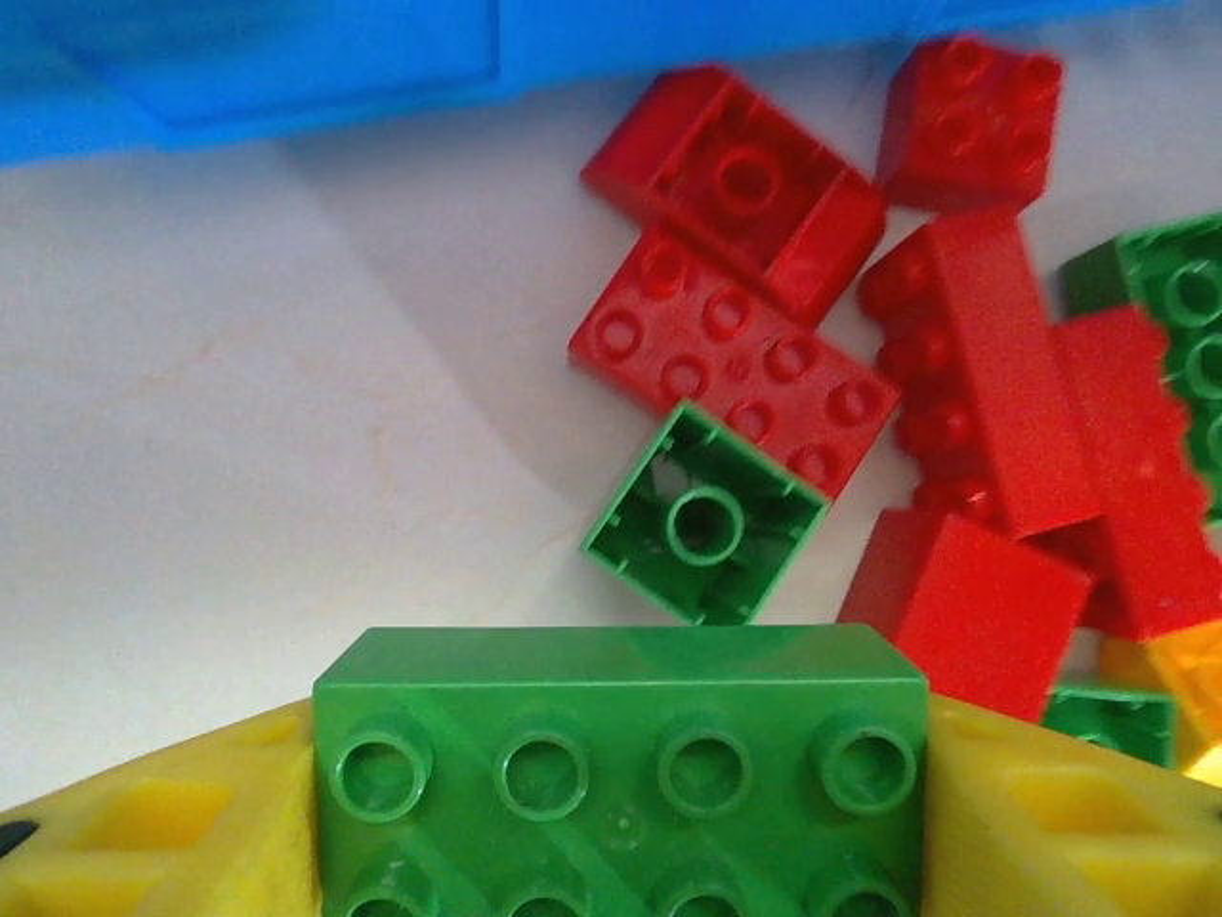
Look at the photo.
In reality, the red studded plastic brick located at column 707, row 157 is 3.2 centimetres wide.
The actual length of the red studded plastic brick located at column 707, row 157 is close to 5.8 centimetres.
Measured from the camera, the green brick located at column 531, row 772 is 7.7 centimetres away.
